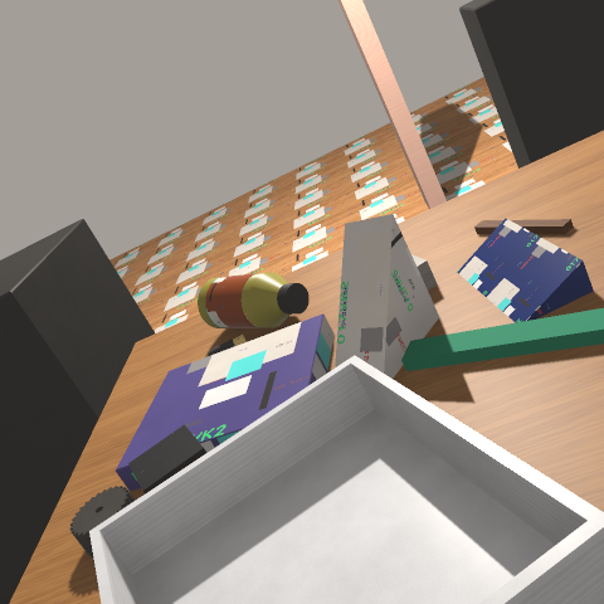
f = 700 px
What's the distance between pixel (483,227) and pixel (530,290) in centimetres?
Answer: 15.8
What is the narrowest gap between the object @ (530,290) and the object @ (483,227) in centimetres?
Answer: 1.5
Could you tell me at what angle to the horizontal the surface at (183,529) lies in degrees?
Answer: 90
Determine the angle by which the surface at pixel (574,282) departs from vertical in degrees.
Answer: 1
